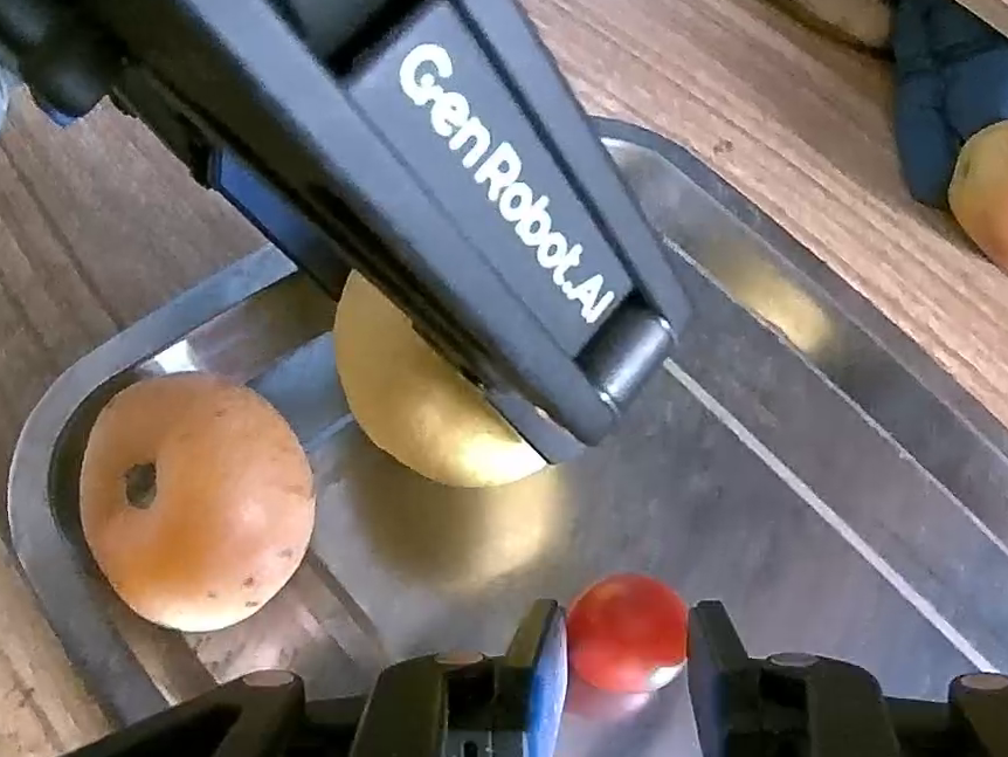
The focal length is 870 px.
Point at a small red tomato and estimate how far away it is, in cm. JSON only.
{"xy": [626, 645], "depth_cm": 15.6}
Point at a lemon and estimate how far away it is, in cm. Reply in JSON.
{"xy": [430, 417], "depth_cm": 15.0}
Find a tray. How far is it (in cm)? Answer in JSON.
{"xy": [910, 499], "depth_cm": 21.3}
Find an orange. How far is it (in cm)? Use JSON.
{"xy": [197, 504], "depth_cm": 13.1}
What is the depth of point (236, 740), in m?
0.07
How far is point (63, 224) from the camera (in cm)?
19.4
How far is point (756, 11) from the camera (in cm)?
32.9
